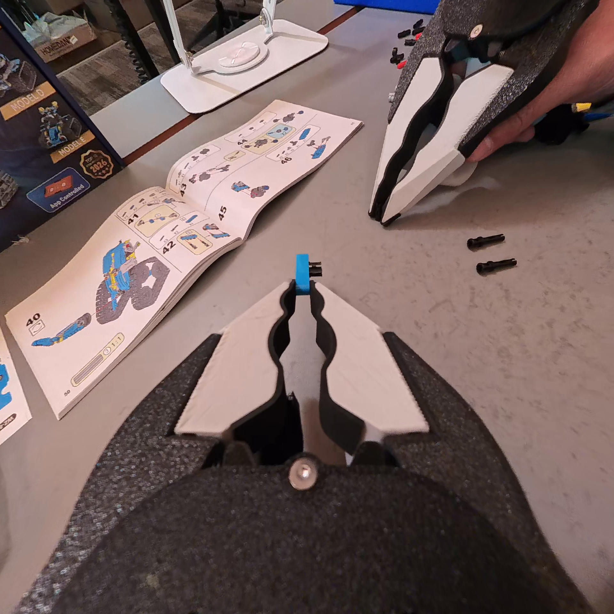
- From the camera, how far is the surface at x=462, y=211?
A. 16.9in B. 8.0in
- B.
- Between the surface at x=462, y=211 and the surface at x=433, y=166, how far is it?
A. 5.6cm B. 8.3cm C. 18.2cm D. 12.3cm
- A.
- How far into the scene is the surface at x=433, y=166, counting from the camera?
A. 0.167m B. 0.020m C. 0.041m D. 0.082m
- A.
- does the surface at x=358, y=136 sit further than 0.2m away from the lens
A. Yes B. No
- A.
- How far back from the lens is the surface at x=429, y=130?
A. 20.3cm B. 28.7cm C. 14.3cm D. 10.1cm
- A.
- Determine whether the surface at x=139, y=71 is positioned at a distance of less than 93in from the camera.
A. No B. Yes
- B.
